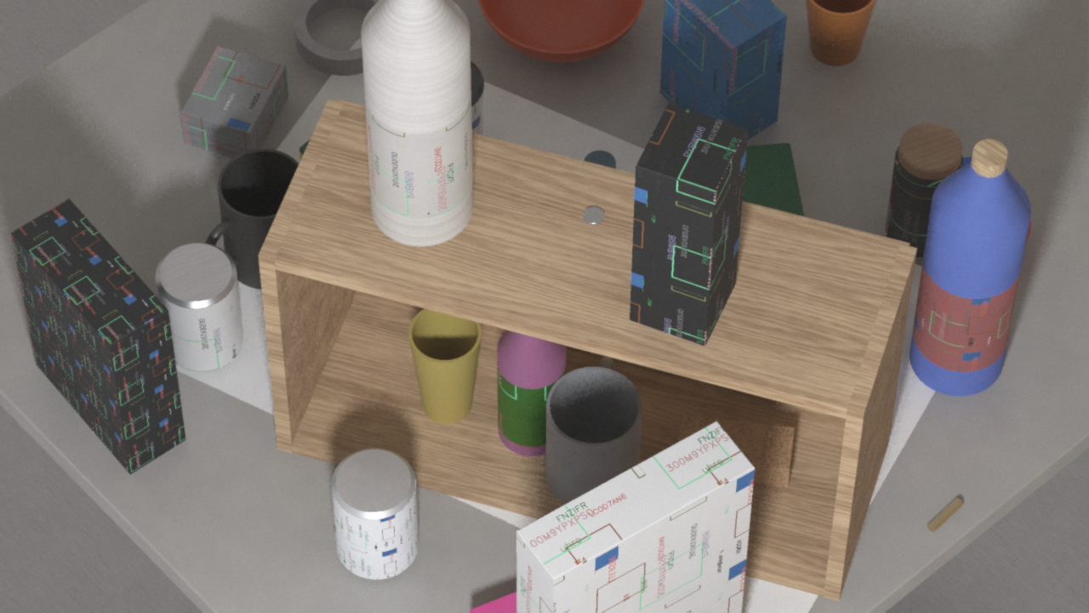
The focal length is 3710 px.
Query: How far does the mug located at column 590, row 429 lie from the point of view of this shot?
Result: 11.1 feet
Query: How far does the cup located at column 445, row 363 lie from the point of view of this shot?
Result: 10.8 feet
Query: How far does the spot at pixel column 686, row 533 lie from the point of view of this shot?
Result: 10.0 feet
